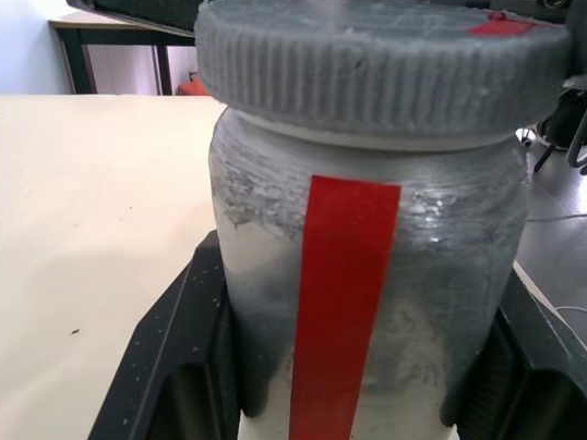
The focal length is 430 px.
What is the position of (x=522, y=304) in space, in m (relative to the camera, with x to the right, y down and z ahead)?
(0.035, 0.013, 0.064)

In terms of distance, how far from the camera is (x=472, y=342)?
0.06 meters

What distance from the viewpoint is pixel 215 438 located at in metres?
0.07

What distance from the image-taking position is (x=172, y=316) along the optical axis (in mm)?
64

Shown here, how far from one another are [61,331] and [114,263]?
0.185 ft

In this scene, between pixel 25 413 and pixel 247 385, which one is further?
pixel 25 413

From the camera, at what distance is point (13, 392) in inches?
7.24

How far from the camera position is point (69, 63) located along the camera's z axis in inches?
40.94

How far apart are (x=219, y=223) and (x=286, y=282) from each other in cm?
1.4

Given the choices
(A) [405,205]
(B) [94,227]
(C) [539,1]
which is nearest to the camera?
(A) [405,205]

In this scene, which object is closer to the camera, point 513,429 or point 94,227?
point 513,429

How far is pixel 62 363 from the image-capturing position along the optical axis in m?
0.20

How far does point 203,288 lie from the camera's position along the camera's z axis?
6.8 centimetres

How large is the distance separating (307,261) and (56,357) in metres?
0.19

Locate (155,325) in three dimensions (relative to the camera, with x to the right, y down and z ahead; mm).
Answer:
(-20, 15, 63)

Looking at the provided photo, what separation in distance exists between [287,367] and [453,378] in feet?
0.08

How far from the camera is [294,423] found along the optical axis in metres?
0.07

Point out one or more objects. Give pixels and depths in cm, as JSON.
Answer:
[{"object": "jar", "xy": [369, 304], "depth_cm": 5.6}]
